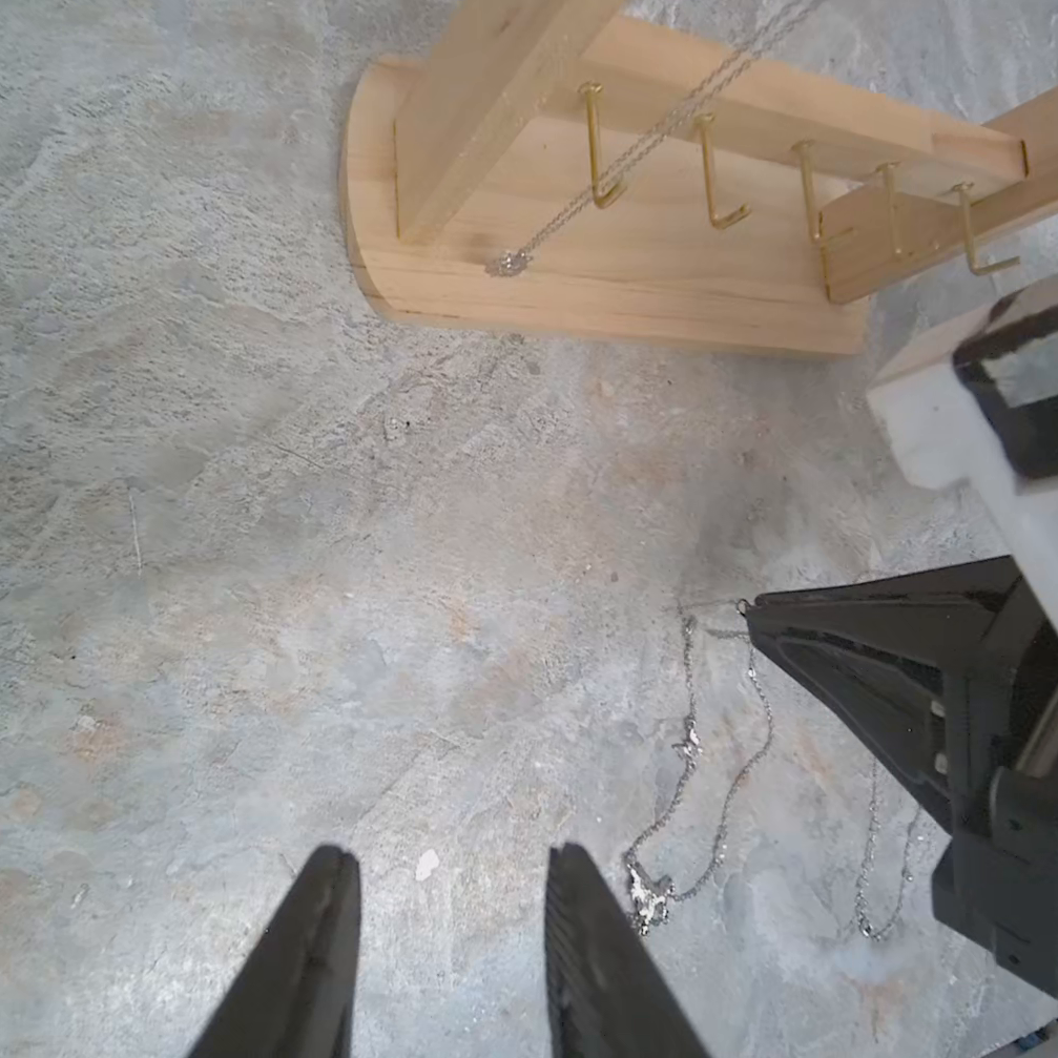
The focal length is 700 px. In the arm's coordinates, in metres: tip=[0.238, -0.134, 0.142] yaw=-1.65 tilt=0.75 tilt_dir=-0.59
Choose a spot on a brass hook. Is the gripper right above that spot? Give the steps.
Brass hook: pixel (590, 89)
Spot straight below the gripper: (276, 719)
Error right in the picture ≈ 0.060 m
Error up in the picture ≈ 0.155 m
Picture right, in the arm's axes = (cos(yaw), sin(yaw)) = (cos(-1.65), sin(-1.65)) = (-0.079, -0.997)
Picture up, in the arm's axes = (-sin(yaw), cos(yaw)) = (0.997, -0.079)
Move = error right × picture right + error up × picture up = 0.060 × (-0.079, -0.997) + 0.155 × (0.997, -0.079) = (0.150, -0.072) m
Target = tip + move = (0.238, -0.134) + (0.150, -0.072) = (0.388, -0.206) m
Distance to move = √(0.150² + (-0.072)²) = 0.166 m
Lined up (within 0.02 m)? 0.166 ≥ 0.02, so no
